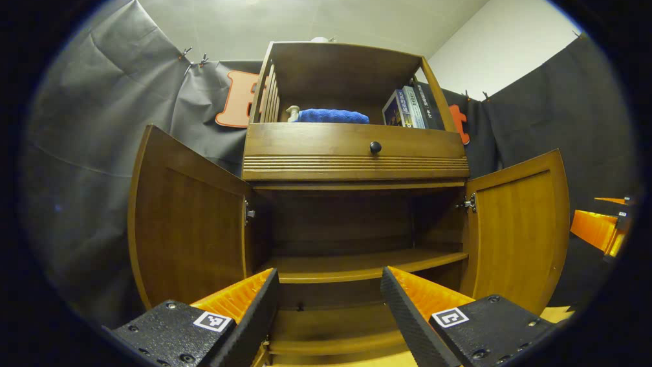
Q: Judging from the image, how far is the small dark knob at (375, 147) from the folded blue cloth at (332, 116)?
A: ~141 millimetres
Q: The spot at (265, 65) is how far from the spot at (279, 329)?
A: ~943 millimetres
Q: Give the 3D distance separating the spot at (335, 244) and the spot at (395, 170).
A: ~425 millimetres
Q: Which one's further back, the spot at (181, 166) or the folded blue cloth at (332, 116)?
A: the folded blue cloth at (332, 116)
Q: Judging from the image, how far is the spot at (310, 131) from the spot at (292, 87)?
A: ~457 millimetres
